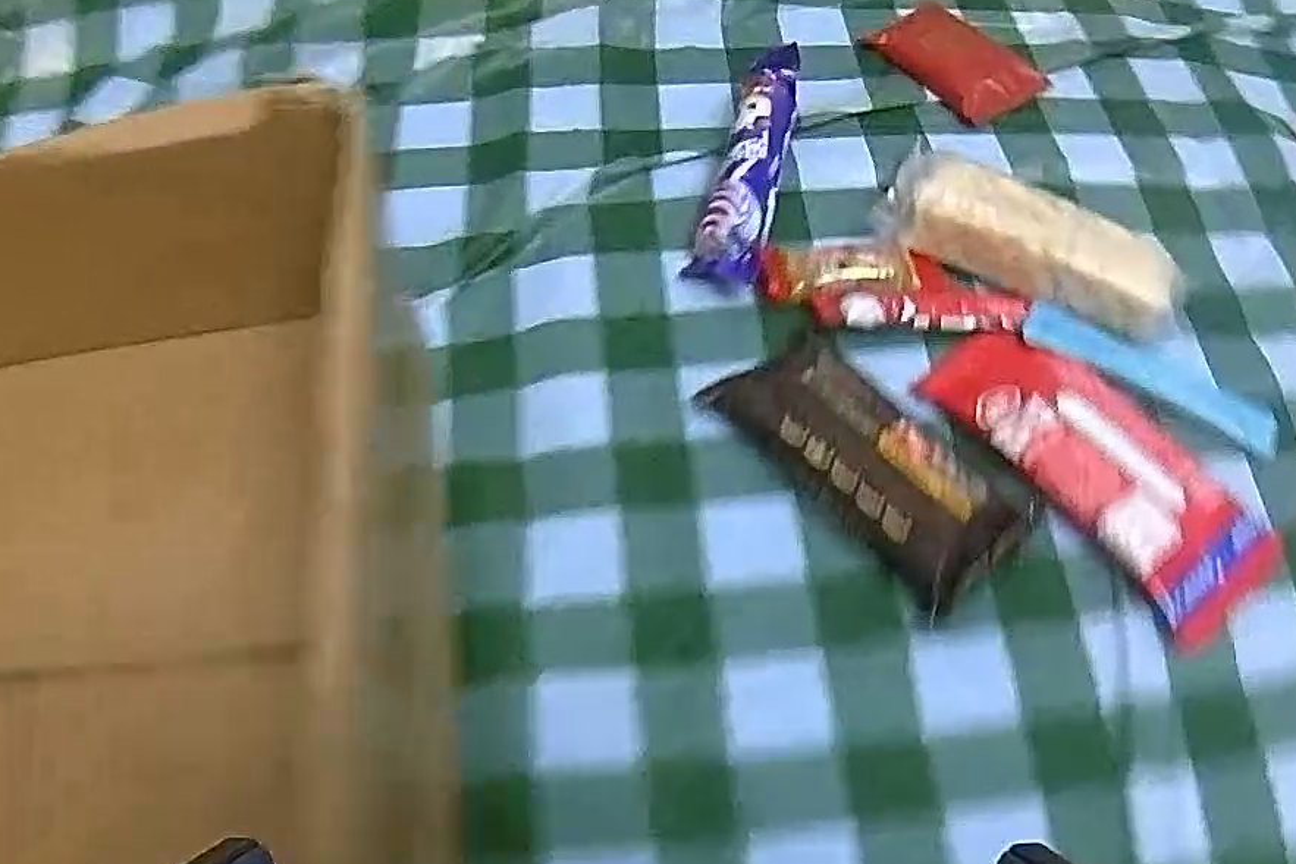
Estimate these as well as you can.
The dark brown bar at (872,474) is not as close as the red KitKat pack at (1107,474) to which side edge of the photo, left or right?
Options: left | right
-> right
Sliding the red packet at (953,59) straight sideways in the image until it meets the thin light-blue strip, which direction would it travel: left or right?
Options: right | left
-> right
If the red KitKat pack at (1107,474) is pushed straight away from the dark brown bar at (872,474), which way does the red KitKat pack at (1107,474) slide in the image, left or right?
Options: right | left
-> right
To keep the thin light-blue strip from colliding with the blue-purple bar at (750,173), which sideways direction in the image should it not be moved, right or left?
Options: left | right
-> left
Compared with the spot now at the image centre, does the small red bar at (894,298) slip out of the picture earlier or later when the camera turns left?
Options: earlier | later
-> earlier
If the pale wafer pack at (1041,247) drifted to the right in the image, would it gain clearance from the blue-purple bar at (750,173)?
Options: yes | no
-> yes
